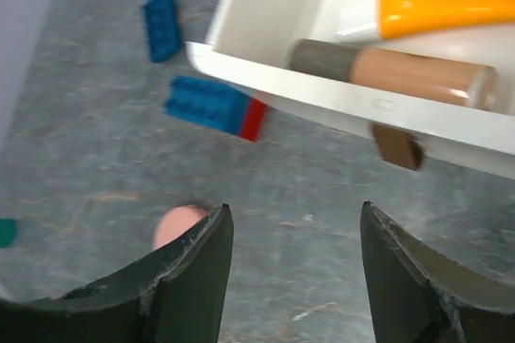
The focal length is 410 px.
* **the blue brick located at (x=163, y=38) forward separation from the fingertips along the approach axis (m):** 0.24
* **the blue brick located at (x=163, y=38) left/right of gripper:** left
